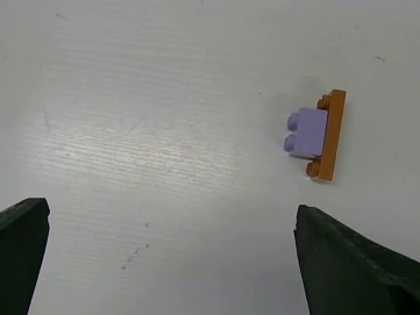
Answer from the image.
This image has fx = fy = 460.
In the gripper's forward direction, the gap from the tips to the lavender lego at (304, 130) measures 14cm.
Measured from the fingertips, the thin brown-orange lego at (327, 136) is 20cm away.
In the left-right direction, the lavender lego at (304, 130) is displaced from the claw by 9cm to the right.
